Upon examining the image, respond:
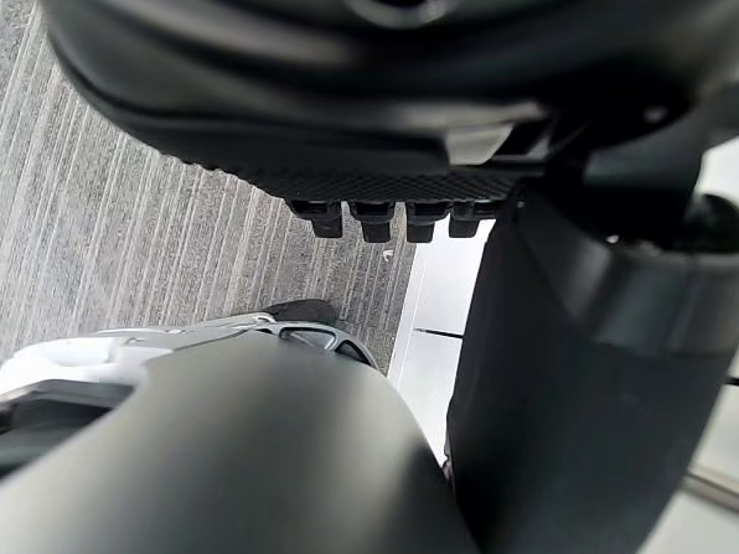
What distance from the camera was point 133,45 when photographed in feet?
0.151

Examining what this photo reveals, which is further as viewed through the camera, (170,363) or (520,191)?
(170,363)

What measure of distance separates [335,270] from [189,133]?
0.555 meters

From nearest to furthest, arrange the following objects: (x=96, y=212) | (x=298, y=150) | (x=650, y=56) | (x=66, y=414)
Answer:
(x=650, y=56) → (x=298, y=150) → (x=66, y=414) → (x=96, y=212)

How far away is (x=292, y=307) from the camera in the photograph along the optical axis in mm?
582

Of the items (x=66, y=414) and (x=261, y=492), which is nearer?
(x=261, y=492)

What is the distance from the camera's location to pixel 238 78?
4.8cm

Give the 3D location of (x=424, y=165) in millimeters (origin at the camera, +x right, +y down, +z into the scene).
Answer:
(9, -18, 61)

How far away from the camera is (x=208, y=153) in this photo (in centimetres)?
6.4

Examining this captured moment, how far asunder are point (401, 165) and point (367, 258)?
55.9 centimetres

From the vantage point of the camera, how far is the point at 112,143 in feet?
1.901

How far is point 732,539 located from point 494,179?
12.5 centimetres

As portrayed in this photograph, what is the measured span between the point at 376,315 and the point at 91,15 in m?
0.582

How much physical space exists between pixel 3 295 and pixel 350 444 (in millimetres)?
694

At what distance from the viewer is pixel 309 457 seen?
0.202 ft

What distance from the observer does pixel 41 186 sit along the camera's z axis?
1.836ft

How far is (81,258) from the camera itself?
0.559m

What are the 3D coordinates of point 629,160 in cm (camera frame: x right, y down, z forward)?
(3.3, -1.5, 4.5)

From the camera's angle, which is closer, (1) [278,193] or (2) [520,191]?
(2) [520,191]

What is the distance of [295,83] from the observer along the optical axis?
4.7 centimetres

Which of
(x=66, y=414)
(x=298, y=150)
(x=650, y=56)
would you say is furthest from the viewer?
(x=66, y=414)

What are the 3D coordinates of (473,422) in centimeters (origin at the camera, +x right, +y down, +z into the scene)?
(1.7, 2.4, 5.9)

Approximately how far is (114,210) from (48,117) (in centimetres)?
16.1
